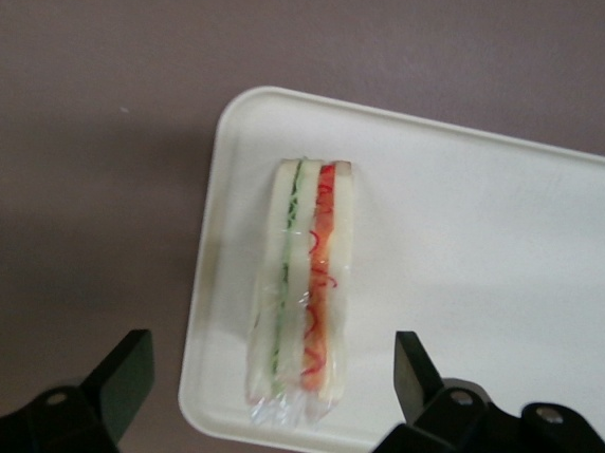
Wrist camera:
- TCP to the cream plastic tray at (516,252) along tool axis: 131 mm
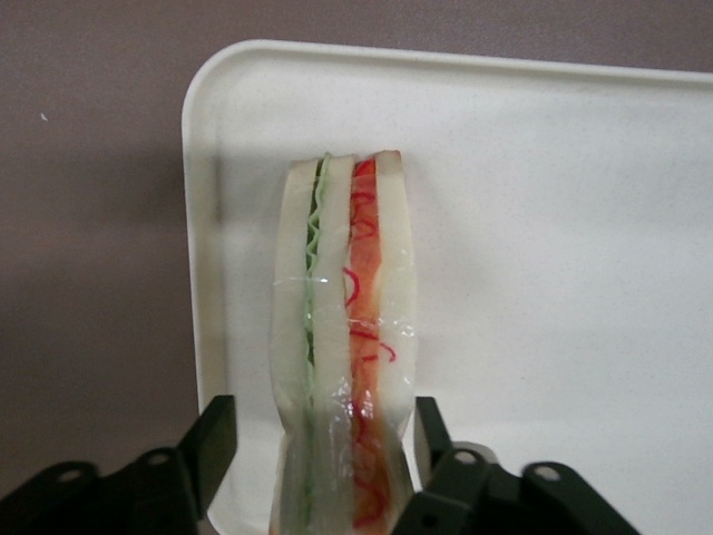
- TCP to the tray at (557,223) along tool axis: 45 mm
